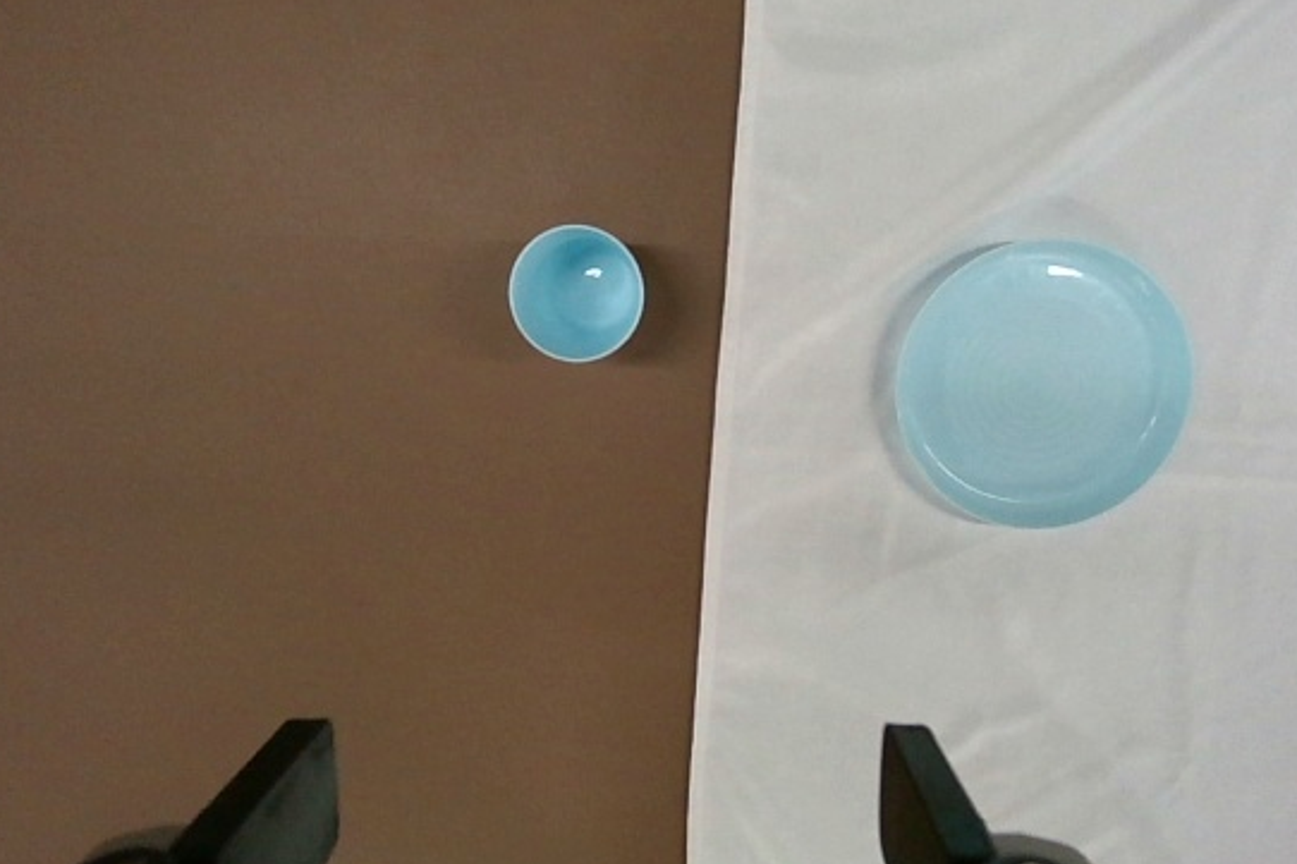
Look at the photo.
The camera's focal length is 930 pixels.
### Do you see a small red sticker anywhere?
No.

